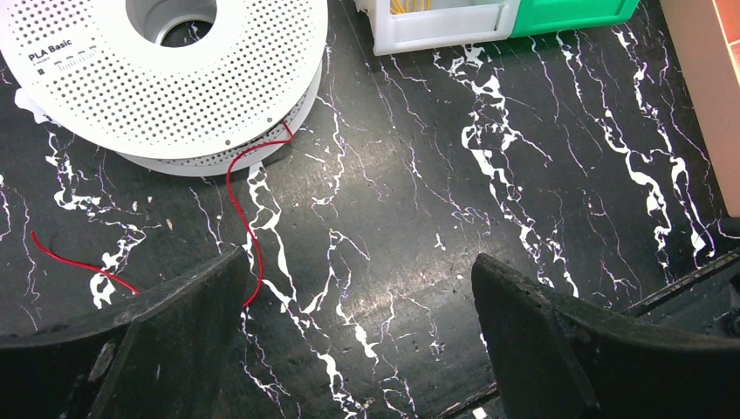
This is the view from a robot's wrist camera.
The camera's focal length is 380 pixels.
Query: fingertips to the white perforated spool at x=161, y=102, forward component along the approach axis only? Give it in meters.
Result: 0.119 m
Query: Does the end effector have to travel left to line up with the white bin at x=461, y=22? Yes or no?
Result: No
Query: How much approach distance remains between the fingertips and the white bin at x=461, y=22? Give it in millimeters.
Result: 227 mm
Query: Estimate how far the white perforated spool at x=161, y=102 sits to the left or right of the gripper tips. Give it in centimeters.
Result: Left: 12.3 cm
